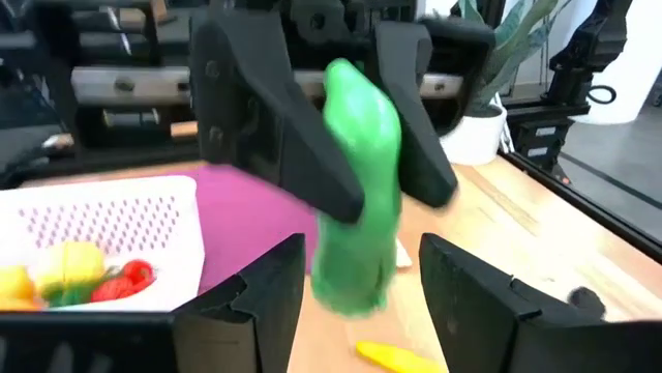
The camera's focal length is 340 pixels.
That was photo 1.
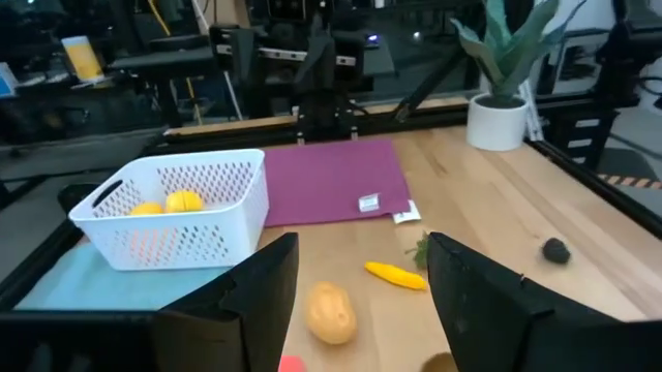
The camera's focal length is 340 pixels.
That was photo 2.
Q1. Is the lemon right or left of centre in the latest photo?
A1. left

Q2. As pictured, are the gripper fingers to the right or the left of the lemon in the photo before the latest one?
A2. right

